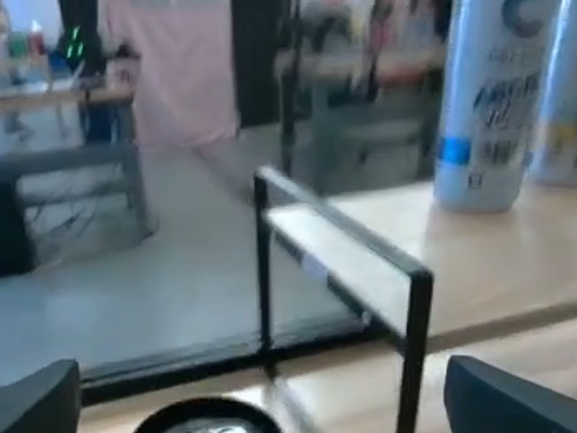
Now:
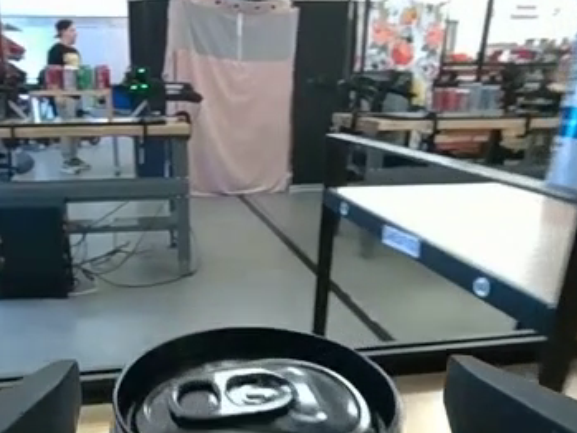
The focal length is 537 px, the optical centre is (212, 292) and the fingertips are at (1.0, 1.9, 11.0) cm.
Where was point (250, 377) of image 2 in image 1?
out of view
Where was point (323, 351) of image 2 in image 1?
[244, 411]
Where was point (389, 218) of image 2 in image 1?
[306, 250]
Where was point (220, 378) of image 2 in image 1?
out of view
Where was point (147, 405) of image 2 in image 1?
out of view
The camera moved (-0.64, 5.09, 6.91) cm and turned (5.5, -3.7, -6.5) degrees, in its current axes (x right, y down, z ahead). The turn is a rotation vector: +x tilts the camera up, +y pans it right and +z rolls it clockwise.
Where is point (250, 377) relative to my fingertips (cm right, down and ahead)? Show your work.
In image 1: out of view, so can't triangulate
Depth ≈ 11.4 cm
Right of the camera = (x - centre x) * depth / focal length = (250 - 212) * 11.4 / 537 = 0.8 cm
Down from the camera = (y - centre y) * depth / focal length = (377 - 292) * 11.4 / 537 = 1.8 cm
Offset = (right, down, depth) - fingertips = (0.8, 1.8, 11.4) - (1.0, 1.9, 11.0) = (-0.2, -0.1, 0.4) cm
Is that point where the fingertips would close? yes
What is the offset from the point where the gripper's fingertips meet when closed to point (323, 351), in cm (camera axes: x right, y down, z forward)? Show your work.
In image 1: (244, 411)
Lens distortion: small
Without the rotation = (244, 411) rotated by (-5.5, 3.7, 6.5) degrees = (263, 472)
Parallax in y = 472 - 351 = 121 px
Pixels from centre = 472 - 292 = 180 px
Depth = (focal length * move down - pixels from centre * move ahead) / parallax = (537 * 5.09 - 180 * 6.91) / 121 = (2733.33 - 1243.8) / 121 = 1489.53 / 121 = 12.3 cm
Right of the camera = (x - centre x) * depth / focal length = (323 - 212) * 12.3 / 537 = 2.5 cm
Down from the camera = (y - centre y) * depth / focal length = (351 - 292) * 12.3 / 537 = 1.4 cm
Offset = (right, down, depth) - fingertips = (2.5, 1.4, 12.3) - (1.0, 1.9, 11.0) = (1.5, -0.5, 1.3) cm
Is that point where the fingertips would close? maybe
